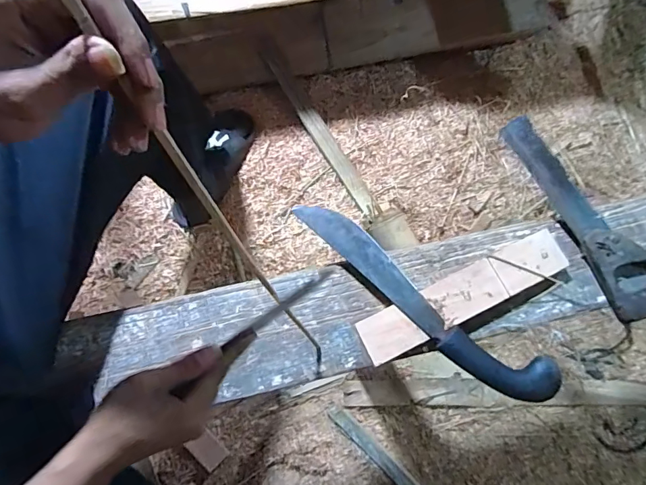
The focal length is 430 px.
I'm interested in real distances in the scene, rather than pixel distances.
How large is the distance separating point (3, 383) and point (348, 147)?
29.21 inches

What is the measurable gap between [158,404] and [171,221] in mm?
638

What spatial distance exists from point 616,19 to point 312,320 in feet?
4.64

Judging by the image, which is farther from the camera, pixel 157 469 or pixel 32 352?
pixel 157 469

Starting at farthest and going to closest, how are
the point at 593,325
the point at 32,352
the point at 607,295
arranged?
the point at 593,325, the point at 607,295, the point at 32,352

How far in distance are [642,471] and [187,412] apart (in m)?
1.08

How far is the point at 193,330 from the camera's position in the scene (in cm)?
51.5

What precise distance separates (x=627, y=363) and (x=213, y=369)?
1.07 meters

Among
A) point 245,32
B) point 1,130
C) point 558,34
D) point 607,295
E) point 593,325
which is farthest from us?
point 558,34

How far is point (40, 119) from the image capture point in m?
0.23

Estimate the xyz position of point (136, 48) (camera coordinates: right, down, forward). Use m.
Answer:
(-0.093, -0.097, 0.219)

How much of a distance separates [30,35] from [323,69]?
829mm

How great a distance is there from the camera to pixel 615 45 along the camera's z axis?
4.033 ft

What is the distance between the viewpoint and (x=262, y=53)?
3.112 feet

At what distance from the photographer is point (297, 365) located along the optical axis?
504 mm

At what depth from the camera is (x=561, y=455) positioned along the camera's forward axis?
95.4 cm

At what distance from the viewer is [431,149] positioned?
0.97 metres

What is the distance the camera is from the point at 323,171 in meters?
0.95

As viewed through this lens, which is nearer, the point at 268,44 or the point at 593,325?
the point at 268,44

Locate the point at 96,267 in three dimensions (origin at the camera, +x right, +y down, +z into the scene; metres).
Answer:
(-0.483, 0.054, 0.943)

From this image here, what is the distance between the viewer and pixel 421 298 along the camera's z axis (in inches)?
19.98

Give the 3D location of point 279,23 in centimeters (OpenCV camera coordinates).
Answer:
(-9.4, -47.6, 93.7)

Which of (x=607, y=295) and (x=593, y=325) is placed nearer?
(x=607, y=295)
